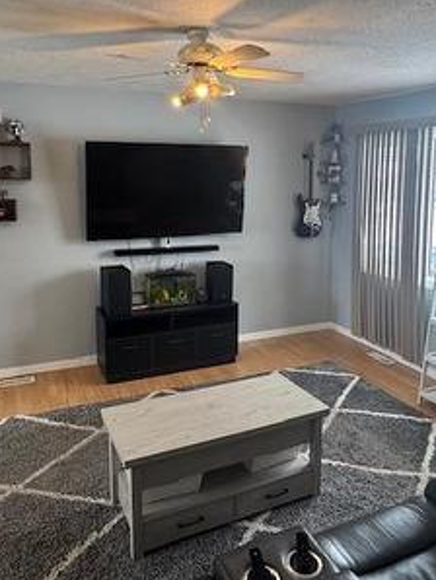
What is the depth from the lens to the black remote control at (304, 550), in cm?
139.5
